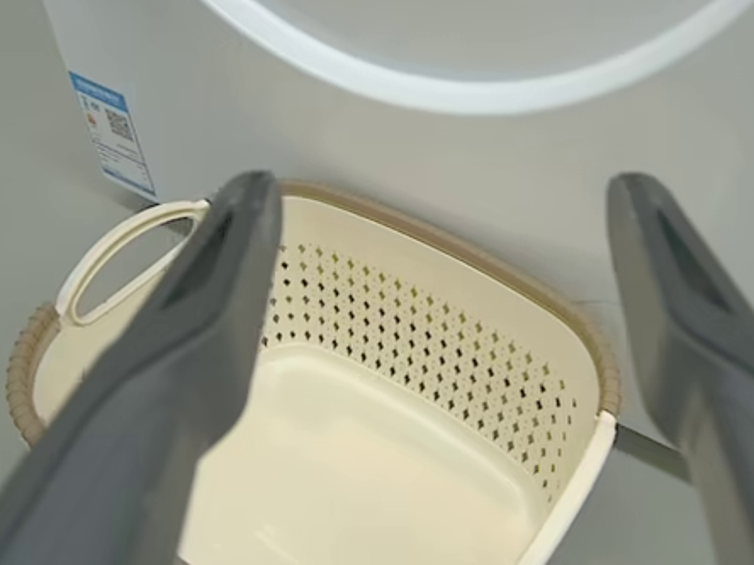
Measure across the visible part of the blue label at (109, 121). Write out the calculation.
Actual size ~ 9.9 cm
Edges: (95, 82), (135, 191)
Size in pixels = sqrt((135 - 95)**2 + (191 - 82)**2) = 116 px
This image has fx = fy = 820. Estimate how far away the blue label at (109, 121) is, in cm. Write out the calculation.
Depth = focal length * actual size / size in pixels = 820 * 9.9 / 116 = 70.0 cm
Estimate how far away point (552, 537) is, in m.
0.340
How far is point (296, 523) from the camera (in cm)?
51.4
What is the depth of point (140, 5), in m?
0.549
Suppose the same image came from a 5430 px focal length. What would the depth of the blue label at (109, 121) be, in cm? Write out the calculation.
Depth = focal length * actual size / size in pixels = 5430 * 9.9 / 116 = 463.4 cm
